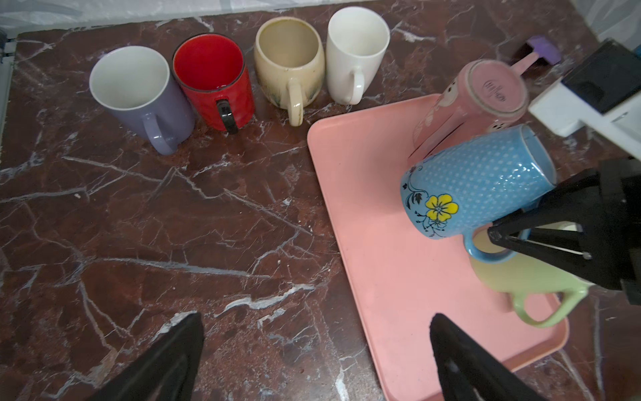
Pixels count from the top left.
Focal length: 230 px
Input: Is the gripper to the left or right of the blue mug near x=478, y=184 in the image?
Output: left
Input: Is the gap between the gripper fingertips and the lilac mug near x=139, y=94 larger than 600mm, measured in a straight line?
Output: no
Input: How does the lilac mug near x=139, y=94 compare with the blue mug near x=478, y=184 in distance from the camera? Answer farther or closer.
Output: farther
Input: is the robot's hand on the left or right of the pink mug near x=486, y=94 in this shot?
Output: left
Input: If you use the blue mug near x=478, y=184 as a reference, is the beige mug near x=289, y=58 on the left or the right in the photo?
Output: left
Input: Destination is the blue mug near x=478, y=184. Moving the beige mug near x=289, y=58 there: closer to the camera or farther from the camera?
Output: closer
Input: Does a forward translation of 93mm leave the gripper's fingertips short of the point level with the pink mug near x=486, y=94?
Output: yes
